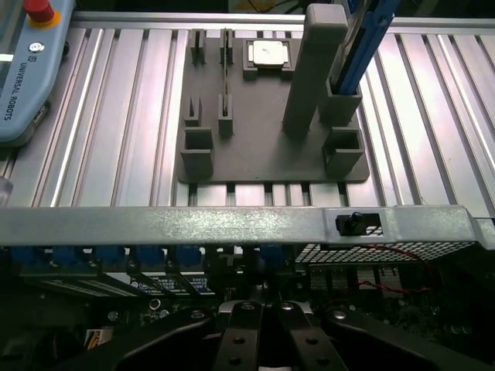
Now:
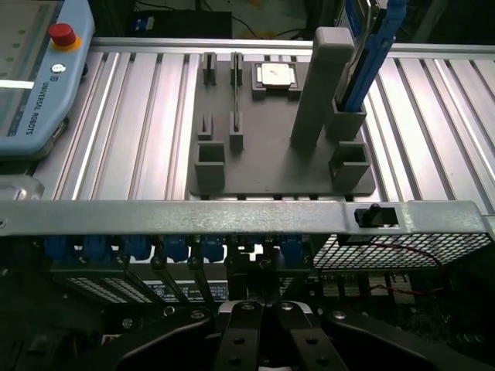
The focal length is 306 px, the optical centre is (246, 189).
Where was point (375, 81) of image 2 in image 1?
[373, 59]
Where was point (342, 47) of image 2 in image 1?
[334, 27]
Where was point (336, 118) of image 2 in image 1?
[331, 101]
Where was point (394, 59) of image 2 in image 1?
[395, 34]
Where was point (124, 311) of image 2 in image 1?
[109, 304]
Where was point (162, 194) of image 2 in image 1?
[149, 182]
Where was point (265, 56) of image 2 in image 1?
[258, 33]
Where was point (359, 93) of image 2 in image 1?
[355, 74]
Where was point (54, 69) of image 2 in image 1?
[32, 48]
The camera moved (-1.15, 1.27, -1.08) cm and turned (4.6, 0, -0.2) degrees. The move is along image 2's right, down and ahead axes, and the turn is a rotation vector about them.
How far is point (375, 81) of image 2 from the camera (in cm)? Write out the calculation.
Match in image 1: (373, 59)
Lens distortion: small
Corrected for the turn = (373, 59) rotated by (-4.6, 0, 0.2) degrees = (370, 88)
Disparity in y = 88 - 81 = 7 px, too small to triangulate
Depth by eye ≈ 43.9 cm
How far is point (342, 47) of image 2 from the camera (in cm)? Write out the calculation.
Match in image 1: (334, 27)
Lens distortion: small
Corrected for the turn = (334, 27) rotated by (-4.6, 0, 0.2) degrees = (331, 58)
Disparity in x = 331 - 342 = -11 px
Pixels from centre = 331 - 246 = 85 px
Depth = (focal length × move right - pixels from centre × move ahead) / disparity = (306 × (-1.15) - 85 × (-1.08)) / (-11) = (-351.9 - (-91.8)) / (-11) = -260.1 / (-11) = 23.6 cm
